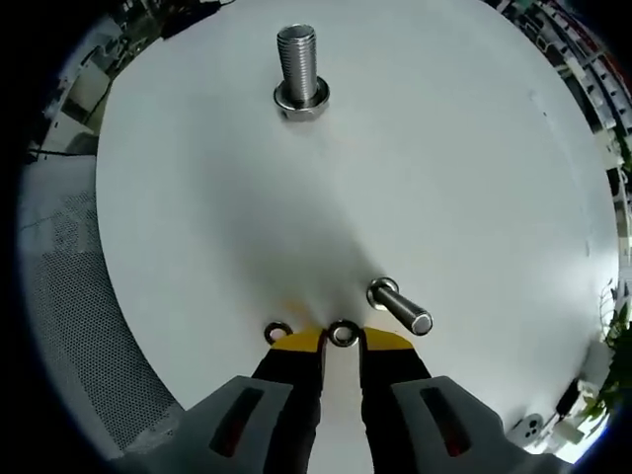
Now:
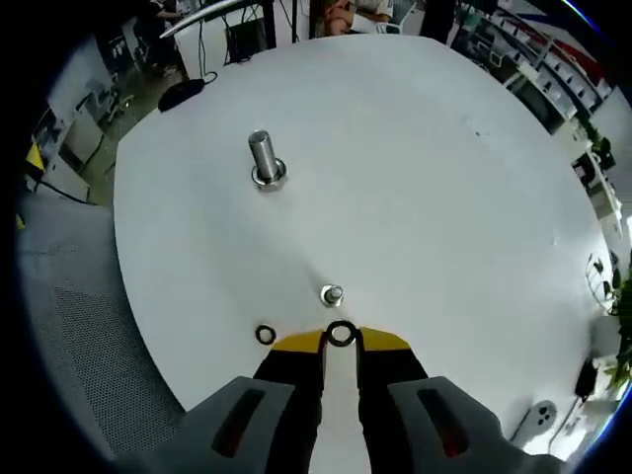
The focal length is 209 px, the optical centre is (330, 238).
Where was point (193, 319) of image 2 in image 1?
[180, 302]
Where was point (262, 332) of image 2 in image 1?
[272, 332]
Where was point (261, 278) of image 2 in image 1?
[277, 254]
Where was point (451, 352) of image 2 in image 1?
[488, 362]
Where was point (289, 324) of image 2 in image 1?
[315, 323]
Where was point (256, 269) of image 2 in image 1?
[271, 238]
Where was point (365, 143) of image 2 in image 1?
[436, 84]
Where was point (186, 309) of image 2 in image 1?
[171, 288]
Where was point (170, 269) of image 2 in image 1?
[152, 230]
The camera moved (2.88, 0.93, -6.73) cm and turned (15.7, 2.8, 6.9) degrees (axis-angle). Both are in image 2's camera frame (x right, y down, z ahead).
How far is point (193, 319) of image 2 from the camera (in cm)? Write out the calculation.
Same point in image 1: (180, 302)
Lens distortion: too large to triangulate
Estimated depth ≈ 16.2 cm
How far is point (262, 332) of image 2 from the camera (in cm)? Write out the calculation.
Same point in image 1: (272, 332)
Lens distortion: too large to triangulate
Estimated depth ≈ 16.6 cm
